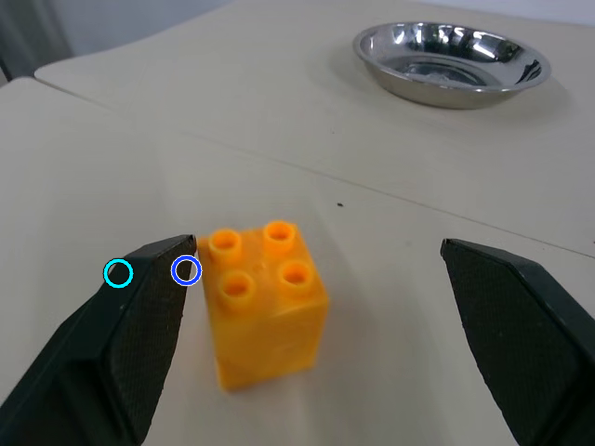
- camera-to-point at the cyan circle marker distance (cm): 7.1
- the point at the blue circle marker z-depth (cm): 9.6
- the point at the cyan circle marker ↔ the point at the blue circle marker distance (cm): 2.5
